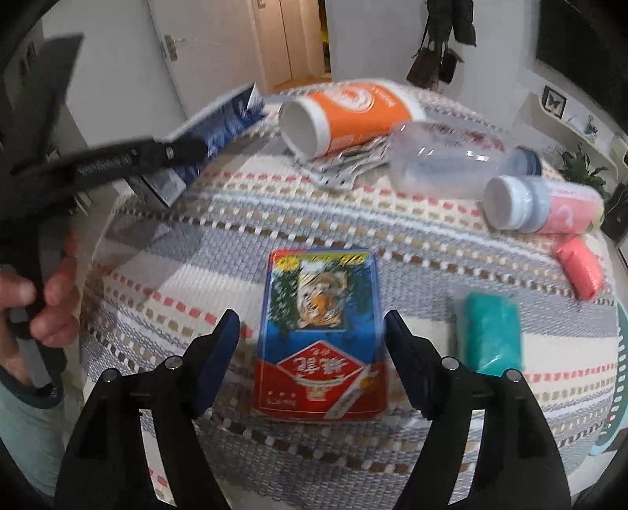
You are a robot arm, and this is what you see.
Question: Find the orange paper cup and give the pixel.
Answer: 345,113

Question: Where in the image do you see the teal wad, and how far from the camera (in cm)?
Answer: 490,334, 9.0 cm

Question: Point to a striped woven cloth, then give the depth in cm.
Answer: 196,283, 14.8 cm

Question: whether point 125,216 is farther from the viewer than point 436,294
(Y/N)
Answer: Y.

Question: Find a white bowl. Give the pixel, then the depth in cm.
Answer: I can't answer that: there isn't a white bowl in the photo.

